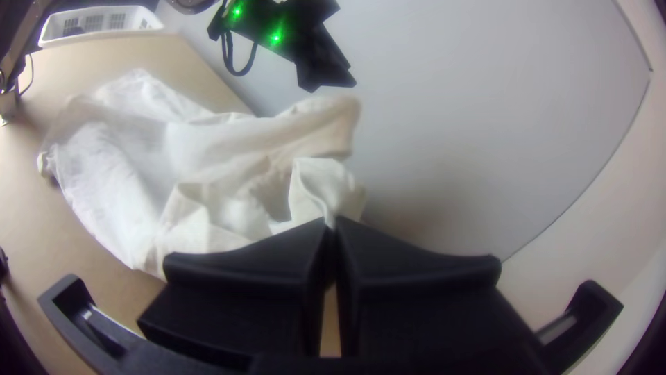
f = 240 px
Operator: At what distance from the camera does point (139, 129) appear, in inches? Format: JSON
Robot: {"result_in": 12.9}
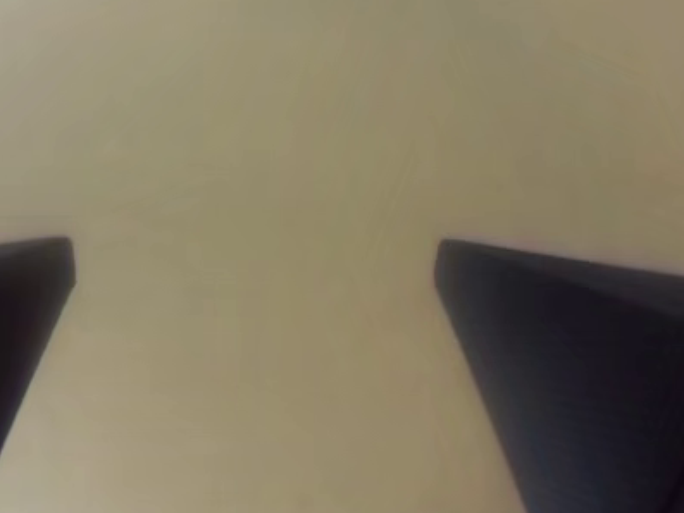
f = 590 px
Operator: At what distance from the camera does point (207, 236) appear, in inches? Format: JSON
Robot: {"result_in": 12.8}
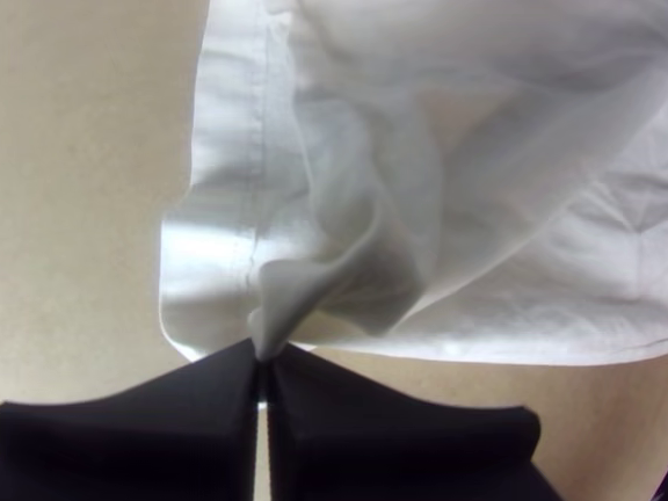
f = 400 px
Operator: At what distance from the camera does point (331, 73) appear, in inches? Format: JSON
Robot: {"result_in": 5.4}
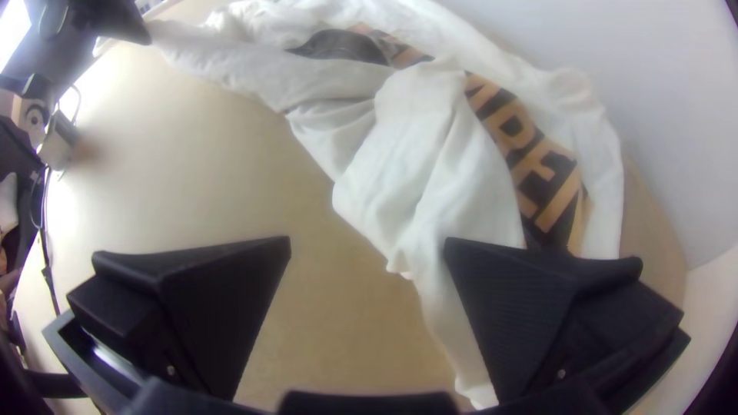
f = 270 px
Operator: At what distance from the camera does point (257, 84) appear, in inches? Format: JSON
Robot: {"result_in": 8.2}
